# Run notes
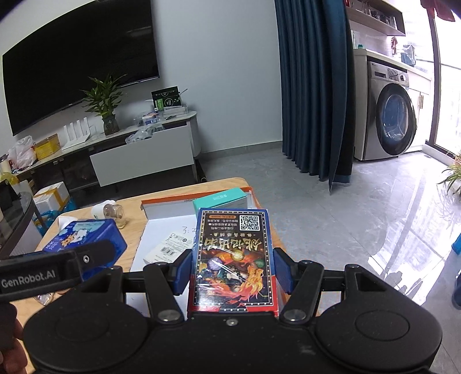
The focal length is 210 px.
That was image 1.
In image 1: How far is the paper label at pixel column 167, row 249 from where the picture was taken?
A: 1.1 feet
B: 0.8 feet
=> A
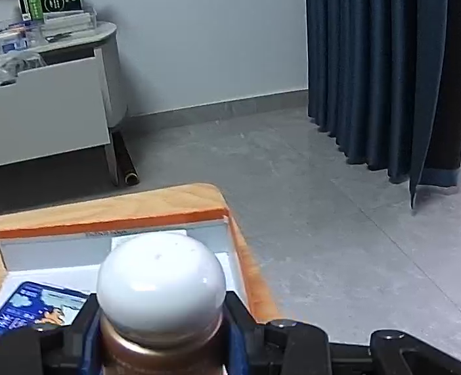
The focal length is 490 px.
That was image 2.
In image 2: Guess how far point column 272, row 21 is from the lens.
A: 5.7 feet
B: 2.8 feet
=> A
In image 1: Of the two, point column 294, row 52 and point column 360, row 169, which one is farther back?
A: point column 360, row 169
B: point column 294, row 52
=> A
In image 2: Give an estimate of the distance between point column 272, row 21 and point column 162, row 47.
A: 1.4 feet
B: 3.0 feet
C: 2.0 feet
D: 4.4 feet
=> A
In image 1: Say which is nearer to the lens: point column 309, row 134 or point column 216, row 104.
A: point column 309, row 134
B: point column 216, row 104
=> A
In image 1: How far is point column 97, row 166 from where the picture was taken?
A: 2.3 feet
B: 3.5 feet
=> B
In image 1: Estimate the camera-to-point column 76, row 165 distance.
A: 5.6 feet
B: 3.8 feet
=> B
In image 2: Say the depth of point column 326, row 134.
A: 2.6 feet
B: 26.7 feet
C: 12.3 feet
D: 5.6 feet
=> D
